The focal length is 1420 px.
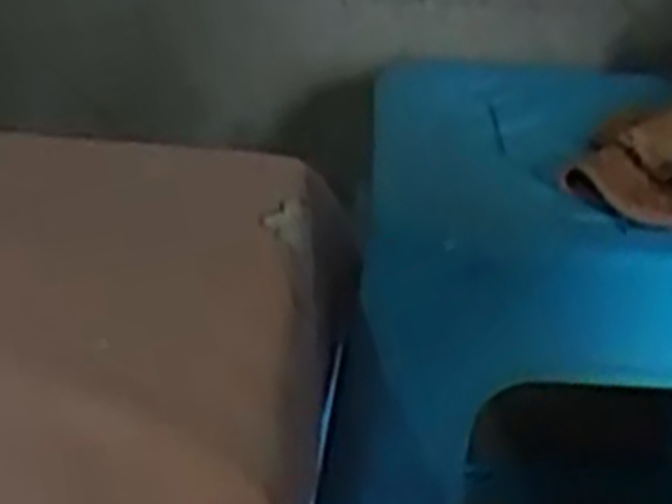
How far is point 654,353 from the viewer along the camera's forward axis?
686 millimetres

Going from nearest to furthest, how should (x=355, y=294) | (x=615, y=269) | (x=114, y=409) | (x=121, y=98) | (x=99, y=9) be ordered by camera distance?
1. (x=114, y=409)
2. (x=615, y=269)
3. (x=355, y=294)
4. (x=99, y=9)
5. (x=121, y=98)

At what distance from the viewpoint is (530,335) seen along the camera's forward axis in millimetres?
681

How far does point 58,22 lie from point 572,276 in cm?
40.6

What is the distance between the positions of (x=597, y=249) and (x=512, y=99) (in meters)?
0.19

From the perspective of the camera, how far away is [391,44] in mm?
1006

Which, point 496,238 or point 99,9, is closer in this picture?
point 496,238

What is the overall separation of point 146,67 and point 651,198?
438mm

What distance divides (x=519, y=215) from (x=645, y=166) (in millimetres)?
74

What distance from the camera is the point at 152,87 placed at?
3.464 ft

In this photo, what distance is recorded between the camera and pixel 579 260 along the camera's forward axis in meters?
0.67

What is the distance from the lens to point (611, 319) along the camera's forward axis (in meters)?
0.68

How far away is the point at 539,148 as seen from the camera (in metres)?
0.80

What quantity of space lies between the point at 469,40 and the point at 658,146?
27.3cm

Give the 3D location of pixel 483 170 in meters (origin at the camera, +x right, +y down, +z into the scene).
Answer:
(0.079, -0.044, 0.756)

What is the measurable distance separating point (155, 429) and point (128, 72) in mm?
579

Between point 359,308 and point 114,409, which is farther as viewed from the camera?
point 359,308

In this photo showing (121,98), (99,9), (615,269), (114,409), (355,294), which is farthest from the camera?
(121,98)

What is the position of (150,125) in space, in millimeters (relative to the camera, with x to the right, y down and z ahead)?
(-142, -98, 1107)

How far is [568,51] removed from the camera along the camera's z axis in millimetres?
967

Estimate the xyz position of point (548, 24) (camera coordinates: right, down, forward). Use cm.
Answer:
(14.5, -15.6, 96.5)

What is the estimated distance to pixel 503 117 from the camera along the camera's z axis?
823 mm
